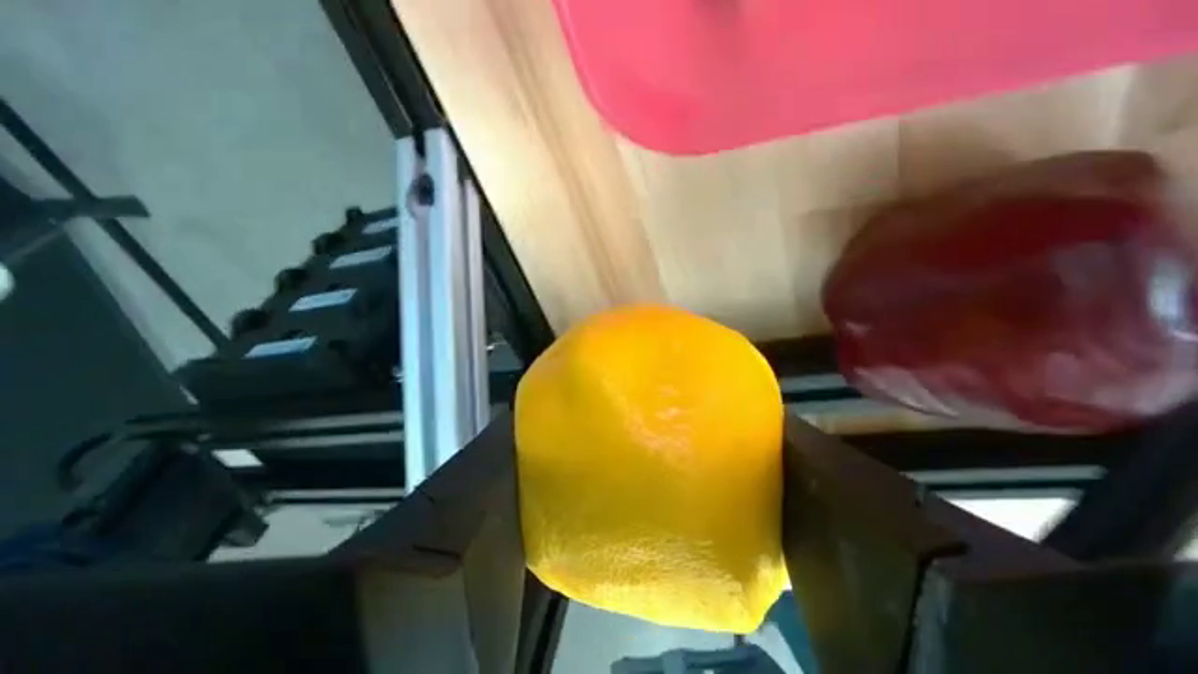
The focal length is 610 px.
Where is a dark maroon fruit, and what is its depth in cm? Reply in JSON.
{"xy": [1021, 291], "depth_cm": 13.7}
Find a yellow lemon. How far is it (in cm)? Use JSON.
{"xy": [644, 459], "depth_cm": 8.6}
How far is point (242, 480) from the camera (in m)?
0.328
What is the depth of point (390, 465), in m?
0.305
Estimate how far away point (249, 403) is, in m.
0.314
